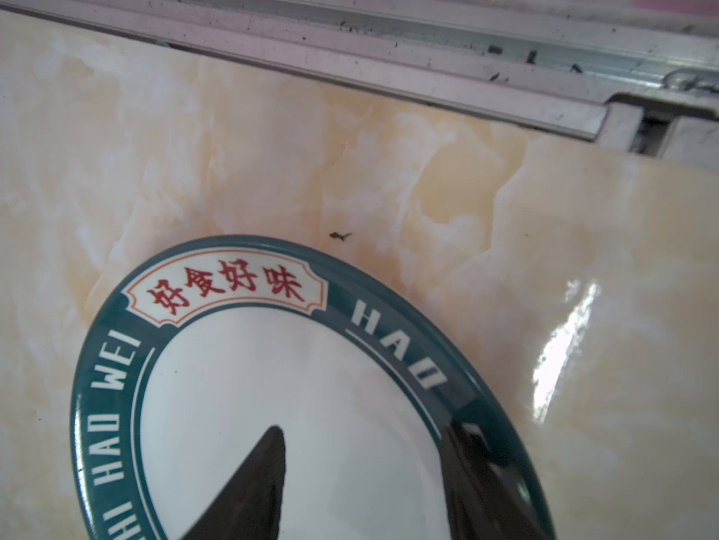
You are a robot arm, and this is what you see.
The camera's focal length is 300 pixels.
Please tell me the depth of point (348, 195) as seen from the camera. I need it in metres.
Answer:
roughly 0.117 metres
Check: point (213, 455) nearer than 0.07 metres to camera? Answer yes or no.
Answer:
no
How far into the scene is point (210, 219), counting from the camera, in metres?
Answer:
roughly 0.137 metres
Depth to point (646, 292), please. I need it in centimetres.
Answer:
roughly 8.9 centimetres
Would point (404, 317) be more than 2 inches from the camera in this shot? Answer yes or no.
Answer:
yes
